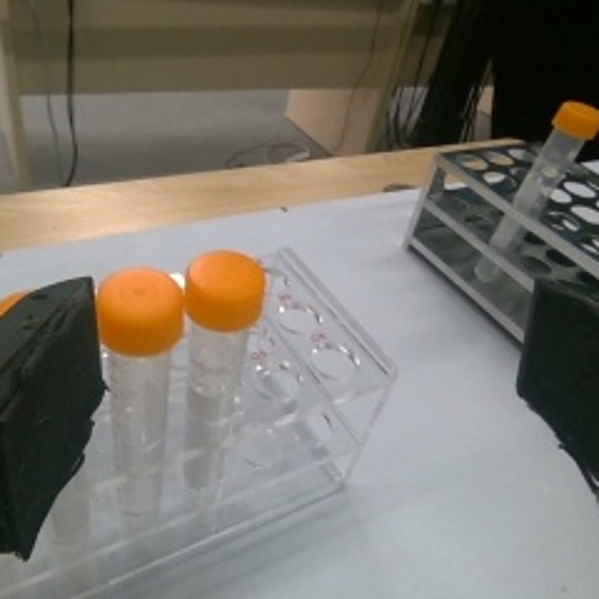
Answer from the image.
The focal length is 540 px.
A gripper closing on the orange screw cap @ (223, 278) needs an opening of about 1.9 centimeters.
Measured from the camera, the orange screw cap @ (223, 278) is 13.7 centimeters away.
